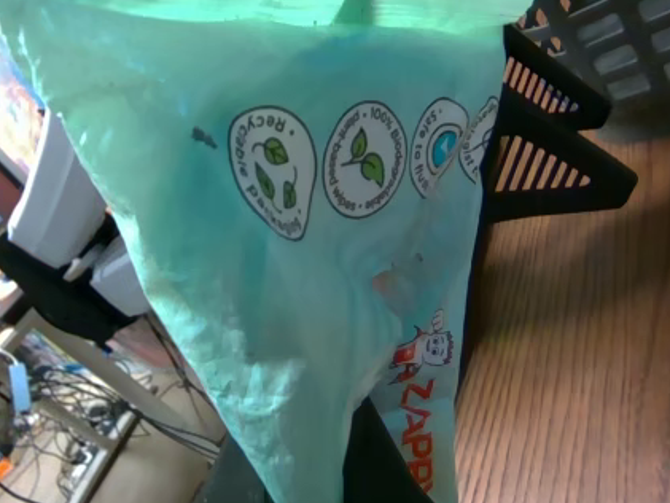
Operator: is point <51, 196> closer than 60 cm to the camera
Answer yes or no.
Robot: Yes.
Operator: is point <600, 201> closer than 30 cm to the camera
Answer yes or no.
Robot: Yes.
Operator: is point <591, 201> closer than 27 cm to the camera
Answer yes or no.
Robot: Yes.
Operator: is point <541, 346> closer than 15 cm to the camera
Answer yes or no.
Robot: No.
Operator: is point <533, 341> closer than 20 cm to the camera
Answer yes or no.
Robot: No.
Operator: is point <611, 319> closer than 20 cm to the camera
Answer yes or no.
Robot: No.
